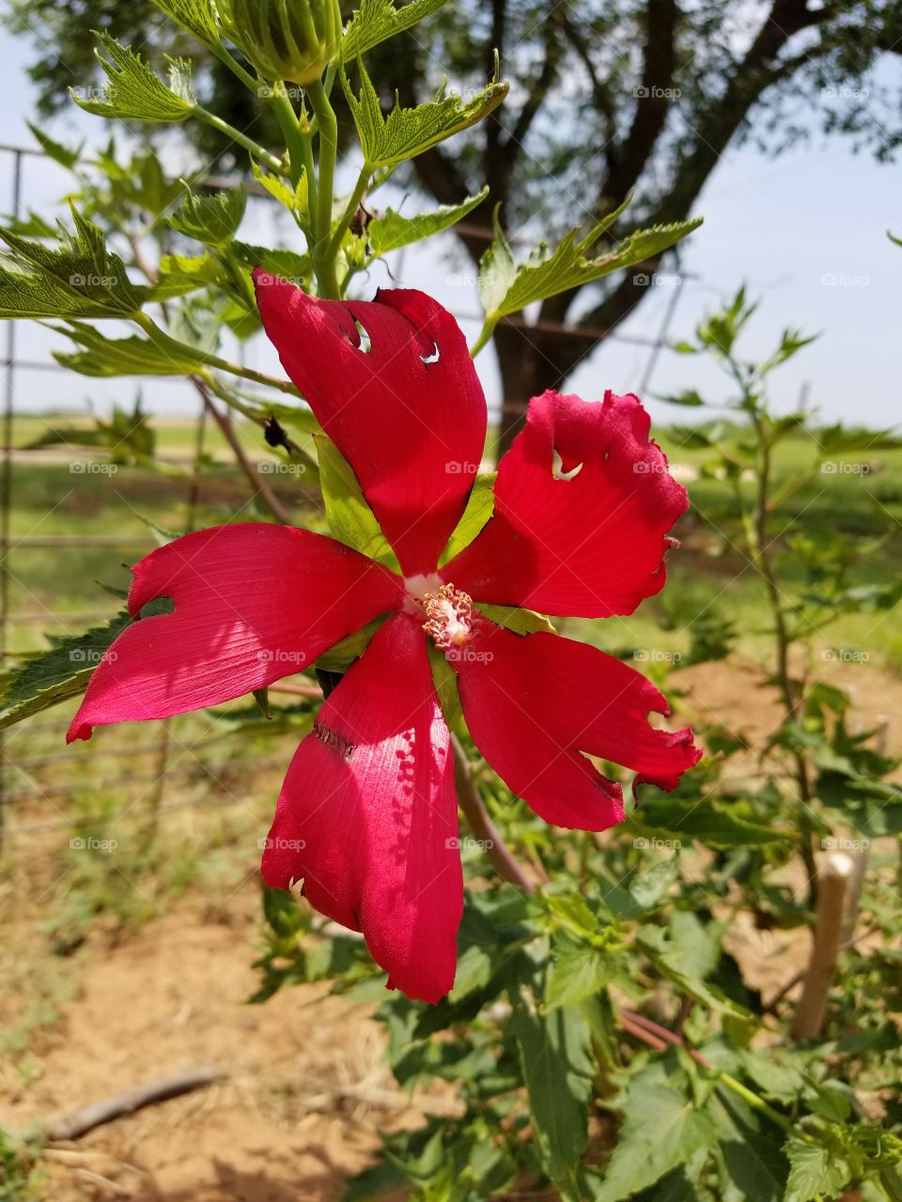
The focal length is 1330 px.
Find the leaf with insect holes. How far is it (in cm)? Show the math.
Pixel: (563, 265)
Edges: (481, 291), (700, 222)
Size in pixels = √((700 − 481)² + (291 − 222)²) = 230 px
True size ≈ 6.1 cm
Depth = focal length × true size ÷ size in pixels = 1330 × 6.1 ÷ 230 = 35.3 cm
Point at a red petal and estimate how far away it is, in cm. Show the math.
Pixel: (379, 816)
Edges: (379, 629), (390, 986)
Size in pixels = √((390 − 379)² + (986 − 629)²) = 357 px
True size ≈ 8.2 cm
Depth = focal length × true size ÷ size in pixels = 1330 × 8.2 ÷ 357 = 30.5 cm
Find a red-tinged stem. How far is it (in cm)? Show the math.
Pixel: (485, 824)
Edges: (451, 736), (524, 892)
Size in pixels = √((524 − 451)² + (892 − 736)²) = 172 px
True size ≈ 5.0 cm
Depth = focal length × true size ÷ size in pixels = 1330 × 5.0 ÷ 172 = 38.7 cm
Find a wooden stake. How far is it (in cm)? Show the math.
Pixel: (823, 945)
Edges: (806, 1039), (842, 851)
Size in pixels = √((842 − 806)² + (1039 − 851)²) = 191 px
True size ≈ 6.8 cm
Depth = focal length × true size ÷ size in pixels = 1330 × 6.8 ÷ 191 = 47.4 cm
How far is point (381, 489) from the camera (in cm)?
32.8
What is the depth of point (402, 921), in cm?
29.8
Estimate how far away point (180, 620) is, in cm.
30.1
